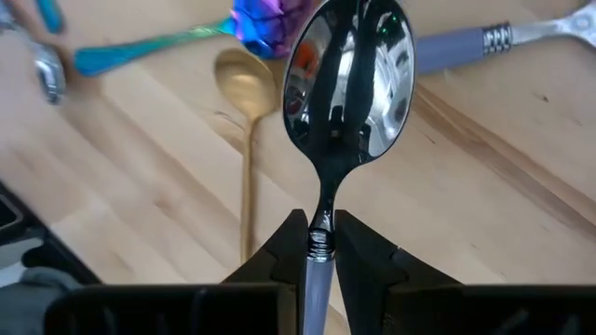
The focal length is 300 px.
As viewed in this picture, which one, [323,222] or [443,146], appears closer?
[323,222]

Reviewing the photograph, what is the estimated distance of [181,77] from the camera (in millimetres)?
190

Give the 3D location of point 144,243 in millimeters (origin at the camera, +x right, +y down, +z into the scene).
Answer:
(-131, 64, 262)

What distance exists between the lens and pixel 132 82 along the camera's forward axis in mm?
208

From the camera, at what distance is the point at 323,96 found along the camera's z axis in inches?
3.41

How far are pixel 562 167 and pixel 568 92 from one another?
0.101 feet

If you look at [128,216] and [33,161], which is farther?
[33,161]

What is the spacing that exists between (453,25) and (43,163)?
1.169 ft

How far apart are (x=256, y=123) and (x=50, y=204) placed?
273 mm

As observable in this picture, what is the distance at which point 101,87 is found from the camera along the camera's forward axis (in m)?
0.221

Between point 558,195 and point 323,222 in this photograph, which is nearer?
point 323,222

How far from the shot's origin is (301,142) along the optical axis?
93 mm

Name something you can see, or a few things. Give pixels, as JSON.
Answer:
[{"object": "mirror-bright silver spoon", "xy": [351, 84]}]

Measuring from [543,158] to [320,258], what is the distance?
0.107 m

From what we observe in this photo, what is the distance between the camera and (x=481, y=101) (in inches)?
5.11

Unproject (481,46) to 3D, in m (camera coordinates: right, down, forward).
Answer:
(0.074, -0.049, 0.119)

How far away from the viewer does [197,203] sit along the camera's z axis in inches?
8.63

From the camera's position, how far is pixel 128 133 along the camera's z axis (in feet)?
0.740
